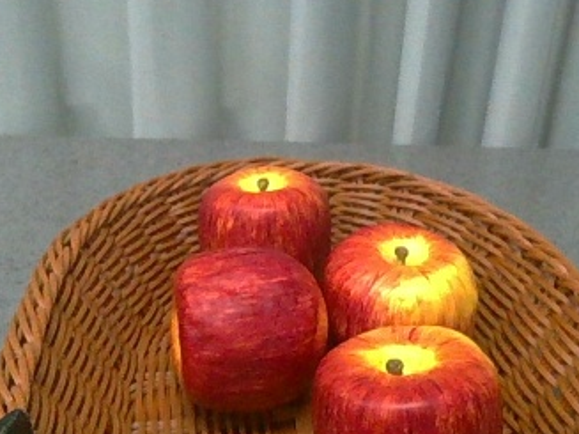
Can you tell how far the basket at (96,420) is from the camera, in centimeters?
27.3

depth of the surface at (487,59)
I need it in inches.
26.0

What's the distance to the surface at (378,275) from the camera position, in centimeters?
29.6

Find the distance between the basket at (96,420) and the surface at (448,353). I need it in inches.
5.5

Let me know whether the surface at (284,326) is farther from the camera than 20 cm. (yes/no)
yes

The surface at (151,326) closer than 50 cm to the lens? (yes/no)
yes

